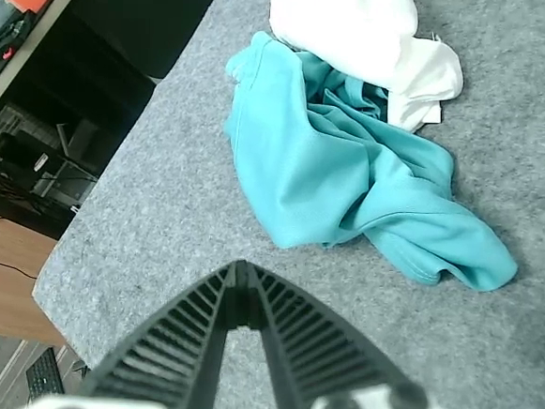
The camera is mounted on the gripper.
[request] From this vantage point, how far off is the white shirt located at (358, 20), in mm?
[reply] 284 millimetres.
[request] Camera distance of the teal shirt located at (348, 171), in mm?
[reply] 242 millimetres.
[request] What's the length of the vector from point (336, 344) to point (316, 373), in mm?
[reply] 10 millimetres.
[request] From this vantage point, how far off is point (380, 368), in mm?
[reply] 86 millimetres.
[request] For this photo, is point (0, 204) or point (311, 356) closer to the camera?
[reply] Point (311, 356).
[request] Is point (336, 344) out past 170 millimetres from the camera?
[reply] No.
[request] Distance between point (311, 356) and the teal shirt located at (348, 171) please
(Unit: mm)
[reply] 164 millimetres.
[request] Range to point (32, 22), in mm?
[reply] 876 millimetres.
